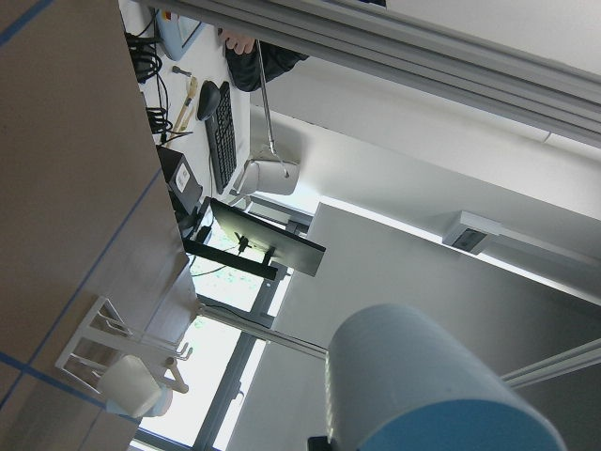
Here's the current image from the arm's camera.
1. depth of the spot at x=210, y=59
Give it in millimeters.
1139mm
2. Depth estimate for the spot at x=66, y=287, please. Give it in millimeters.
624mm
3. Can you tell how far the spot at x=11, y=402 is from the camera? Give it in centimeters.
59.5cm
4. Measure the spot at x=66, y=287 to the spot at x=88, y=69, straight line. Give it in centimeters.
31.5cm
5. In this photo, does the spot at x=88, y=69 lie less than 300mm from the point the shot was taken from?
no
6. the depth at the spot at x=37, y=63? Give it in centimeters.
40.8cm
